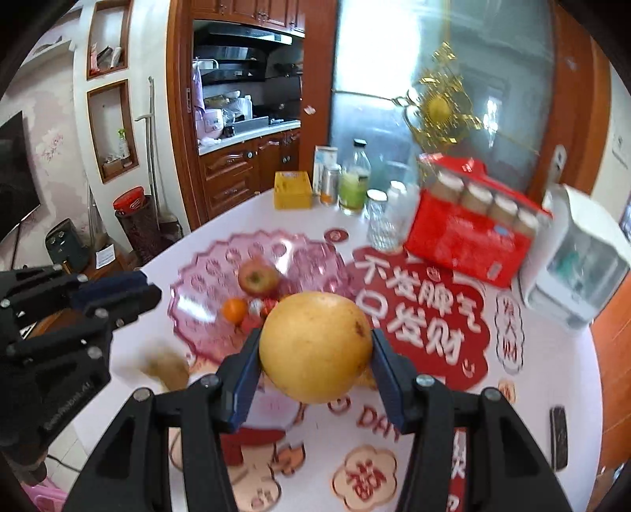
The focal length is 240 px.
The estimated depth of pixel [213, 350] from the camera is 0.261 m.
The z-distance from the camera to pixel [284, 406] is 0.272 m.
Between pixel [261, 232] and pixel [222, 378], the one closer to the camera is pixel [222, 378].
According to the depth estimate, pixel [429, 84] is 0.415 m from the camera.
